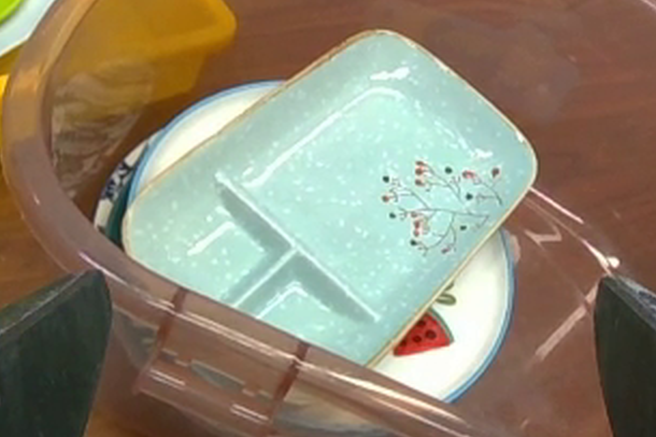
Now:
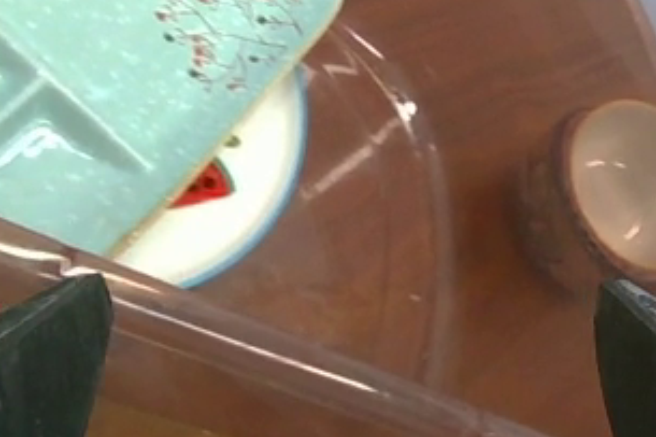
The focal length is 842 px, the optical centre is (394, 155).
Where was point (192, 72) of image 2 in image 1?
[412, 241]
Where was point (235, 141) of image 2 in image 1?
[451, 298]
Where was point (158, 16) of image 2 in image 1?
[383, 198]
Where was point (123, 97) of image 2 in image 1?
[357, 263]
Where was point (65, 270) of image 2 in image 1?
[300, 357]
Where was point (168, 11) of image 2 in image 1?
[391, 194]
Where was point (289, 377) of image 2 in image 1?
out of view
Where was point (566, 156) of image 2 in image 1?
out of view
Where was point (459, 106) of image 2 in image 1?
out of view
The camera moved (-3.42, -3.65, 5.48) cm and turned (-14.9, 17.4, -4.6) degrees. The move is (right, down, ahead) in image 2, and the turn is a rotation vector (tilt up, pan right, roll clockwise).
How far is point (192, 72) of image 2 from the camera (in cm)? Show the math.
Same point in image 1: (412, 241)
Lens distortion: small
With the camera's turn undone = (412, 241) rotated by (14.9, -17.4, 4.6) degrees = (149, 9)
Shift in y = 9 − 72 = -63 px
Pixels from centre = 9 − 155 = -146 px
Depth = (focal length × move down − pixels from centre × move ahead) ÷ shift = (842 × (-3.65) − (-146) × 5.48) ÷ (-63) = (-3073.3 − (-800.08)) ÷ (-63) = -2273.22 ÷ (-63) = 36.1 cm
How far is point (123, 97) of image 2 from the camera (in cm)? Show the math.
Same point in image 1: (357, 263)
Lens distortion: small
With the camera's turn undone = (357, 263) rotated by (14.9, -17.4, 4.6) degrees = (87, 27)
Shift in y = 27 − 97 = -70 px
Pixels from centre = 27 − 155 = -128 px
Depth = (focal length × move down − pixels from centre × move ahead) ÷ shift = (842 × (-3.65) − (-128) × 5.48) ÷ (-70) = (-3073.3 − (-701.44)) ÷ (-70) = -2371.86 ÷ (-70) = 33.9 cm
